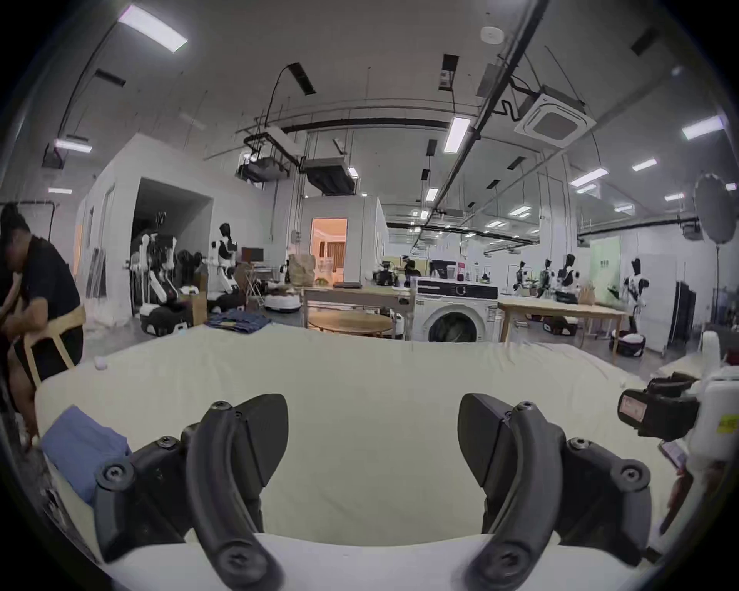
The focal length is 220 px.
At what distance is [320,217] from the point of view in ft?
20.660

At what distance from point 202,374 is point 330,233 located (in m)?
6.615

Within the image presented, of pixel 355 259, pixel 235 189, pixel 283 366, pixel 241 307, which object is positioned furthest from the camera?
pixel 355 259

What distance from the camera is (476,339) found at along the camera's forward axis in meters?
1.400

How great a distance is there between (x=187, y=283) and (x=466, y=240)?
8.393m

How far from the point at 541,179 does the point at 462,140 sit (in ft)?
13.636

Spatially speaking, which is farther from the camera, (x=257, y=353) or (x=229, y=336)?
(x=229, y=336)

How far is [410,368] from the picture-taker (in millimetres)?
695

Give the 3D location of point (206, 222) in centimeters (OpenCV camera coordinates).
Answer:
(-360.9, -162.0, 380.5)

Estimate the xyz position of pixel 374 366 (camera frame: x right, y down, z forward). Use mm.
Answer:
(15, 230, 687)

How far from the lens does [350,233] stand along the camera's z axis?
6.304 meters

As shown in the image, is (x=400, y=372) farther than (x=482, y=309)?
No

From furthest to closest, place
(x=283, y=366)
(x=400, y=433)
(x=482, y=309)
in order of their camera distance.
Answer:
1. (x=482, y=309)
2. (x=283, y=366)
3. (x=400, y=433)

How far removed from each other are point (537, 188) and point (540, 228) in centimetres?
149.8

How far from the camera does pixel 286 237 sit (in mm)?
5794

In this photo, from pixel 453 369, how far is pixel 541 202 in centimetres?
742.2

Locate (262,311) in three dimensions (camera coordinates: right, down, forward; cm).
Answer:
(-199.8, 28.0, 378.0)

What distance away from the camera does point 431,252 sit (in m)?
7.783

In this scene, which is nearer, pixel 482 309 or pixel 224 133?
pixel 482 309

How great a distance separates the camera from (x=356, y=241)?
632.5 cm

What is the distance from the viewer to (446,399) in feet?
1.617

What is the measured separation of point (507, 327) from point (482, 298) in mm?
333

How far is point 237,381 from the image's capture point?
474mm
